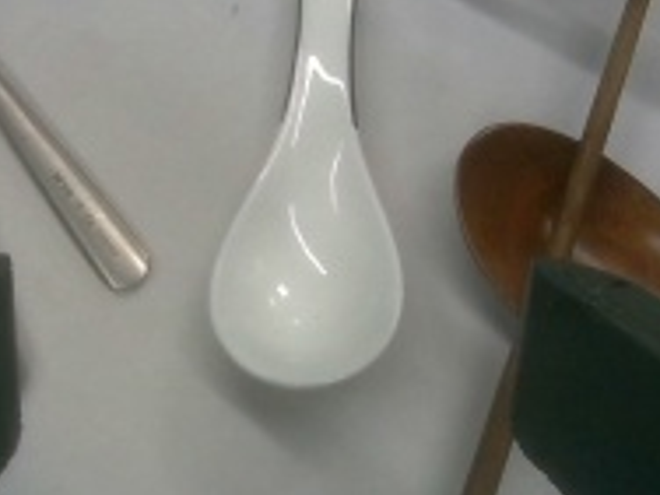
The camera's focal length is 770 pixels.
(1) Which is farther from the spot the photo was taken from, the point at [22, 479] or the point at [637, 493]?
Solution: The point at [22, 479] is deeper.
(2) Depth comparison between the white spoon and the point at [373, 96]: which is farther?
Solution: I think the point at [373, 96].
(3) Measure the straight-line distance from the point at [352, 114] to the point at [440, 394]. A rough figure will do.
Solution: Around 7 centimeters, point to point.
